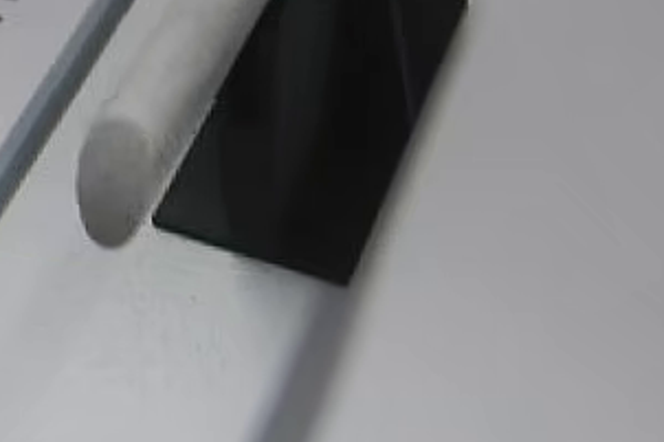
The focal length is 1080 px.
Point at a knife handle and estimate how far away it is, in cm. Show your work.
Position in the image: (190, 62)
Opposite edges: (156, 23), (232, 63)
Size in the image = √((232 - 156)² + (63 - 23)²) = 86 px
Actual size ≈ 2.1 cm
Distance from the camera = focal length · actual size / size in the image = 1080 · 2.1 / 86 = 26.4 cm
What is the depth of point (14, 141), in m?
0.413
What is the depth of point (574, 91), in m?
0.431
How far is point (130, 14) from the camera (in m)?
0.453
